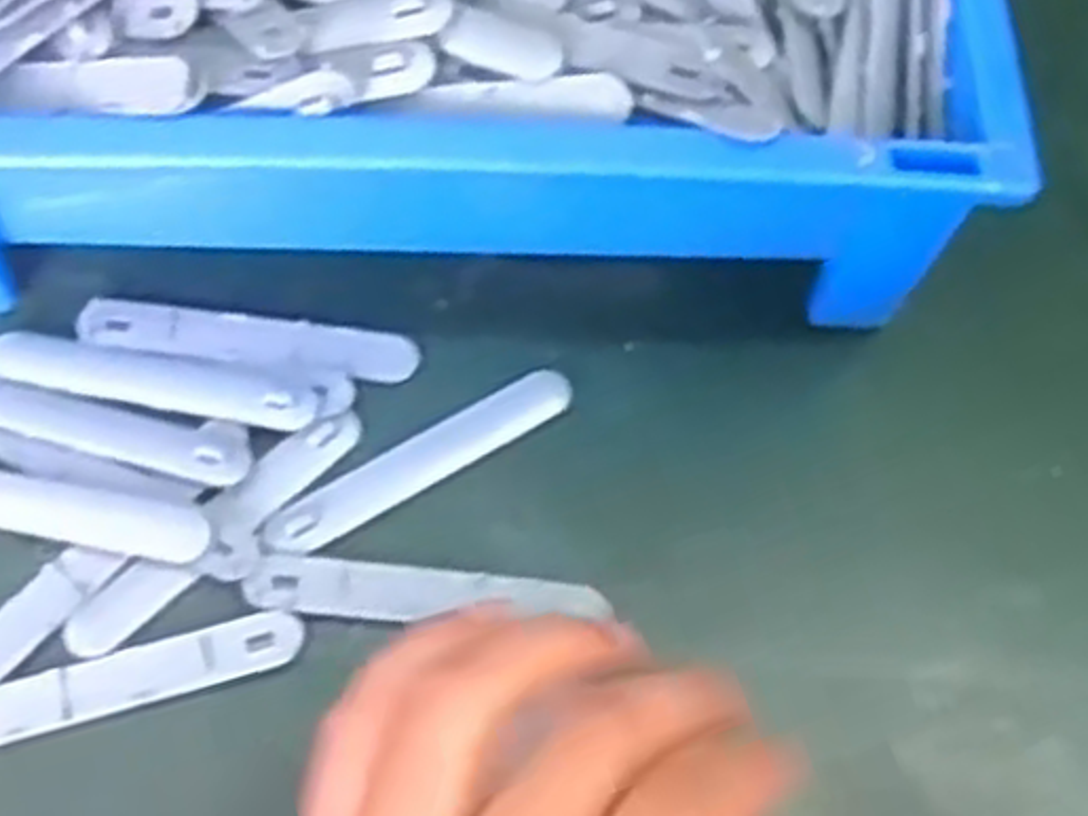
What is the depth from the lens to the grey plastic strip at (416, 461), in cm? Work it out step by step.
Edge pixels: (265, 547), (568, 383)
True span parallel to the image plane ≈ 9.6 cm
Span in the image = sqrt((568 - 265)^2 + (547 - 383)^2) = 345 px
Focal length ≈ 1420 px
Depth = focal length * true span / span in the image = 1420 * 9.6 / 345 = 39.5 cm
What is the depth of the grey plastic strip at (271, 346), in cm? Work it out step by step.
Edge pixels: (77, 315), (420, 361)
True span parallel to the image plane ≈ 10.0 cm
Span in the image = sqrt((420 - 77)^2 + (361 - 315)^2) = 346 px
Depth = focal length * true span / span in the image = 1420 * 10.0 / 346 = 41.0 cm
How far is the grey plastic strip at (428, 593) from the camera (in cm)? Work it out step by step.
Edge pixels: (243, 579), (612, 614)
True span parallel to the image plane ≈ 9.8 cm
Span in the image = sqrt((612 - 243)^2 + (614 - 579)^2) = 371 px
Depth = focal length * true span / span in the image = 1420 * 9.8 / 371 = 37.5 cm
